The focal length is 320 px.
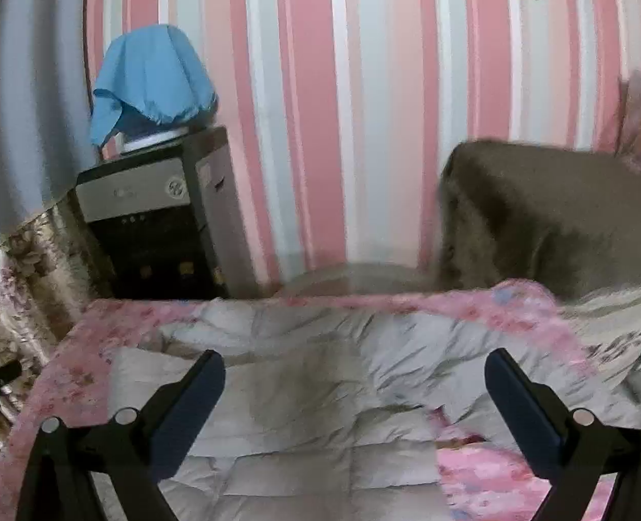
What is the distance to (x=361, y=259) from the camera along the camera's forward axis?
1055 mm

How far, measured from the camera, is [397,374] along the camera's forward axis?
0.350 m

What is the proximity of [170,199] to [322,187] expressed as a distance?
462 millimetres

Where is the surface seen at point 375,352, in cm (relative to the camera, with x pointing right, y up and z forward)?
(6.6, -11.4, 37.3)

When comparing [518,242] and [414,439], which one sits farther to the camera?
[518,242]

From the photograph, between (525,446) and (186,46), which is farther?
(186,46)

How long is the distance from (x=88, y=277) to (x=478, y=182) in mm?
1079

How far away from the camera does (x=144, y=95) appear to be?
0.578 metres

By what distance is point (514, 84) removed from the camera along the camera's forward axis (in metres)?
0.697

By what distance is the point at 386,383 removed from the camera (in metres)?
0.345

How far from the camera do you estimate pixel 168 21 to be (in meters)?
0.659

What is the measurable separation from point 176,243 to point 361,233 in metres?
0.569

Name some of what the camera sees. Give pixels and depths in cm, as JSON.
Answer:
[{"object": "light grey quilted puffer jacket", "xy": [312, 413], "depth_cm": 31.9}, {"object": "brown covered cabinet", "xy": [572, 219], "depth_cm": 44.3}]

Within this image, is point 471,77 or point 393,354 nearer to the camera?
point 393,354

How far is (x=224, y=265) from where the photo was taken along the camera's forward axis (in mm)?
806

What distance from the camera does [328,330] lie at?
1.442 feet

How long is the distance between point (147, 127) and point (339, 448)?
799 mm

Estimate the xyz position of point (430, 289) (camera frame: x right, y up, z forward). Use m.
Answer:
(0.354, -0.094, 0.967)
